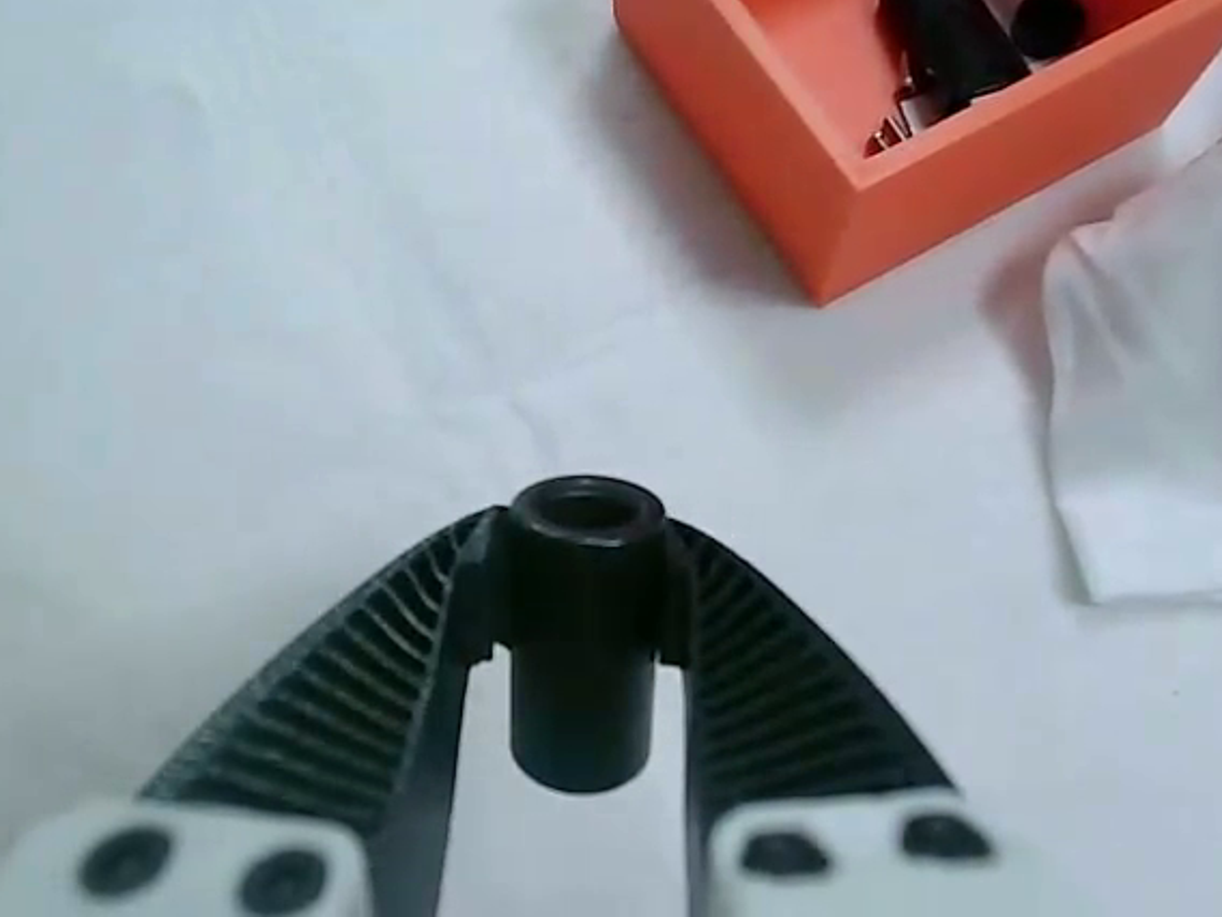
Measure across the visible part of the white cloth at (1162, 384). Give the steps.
Actual size ≈ 8.3 cm
Edges: (1162, 181), (1162, 599)
Size in the image = 599 − 181 = 418 px
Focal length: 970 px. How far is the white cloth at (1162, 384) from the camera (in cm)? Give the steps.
Distance from the camera = focal length × actual size / size in the image = 970 × 8.3 / 418 = 19.3 cm
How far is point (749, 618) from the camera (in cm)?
11.1
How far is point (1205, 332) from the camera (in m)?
0.19
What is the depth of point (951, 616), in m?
0.20
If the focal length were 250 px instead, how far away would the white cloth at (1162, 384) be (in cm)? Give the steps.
Distance from the camera = focal length × actual size / size in the image = 250 × 8.3 / 418 = 5.0 cm
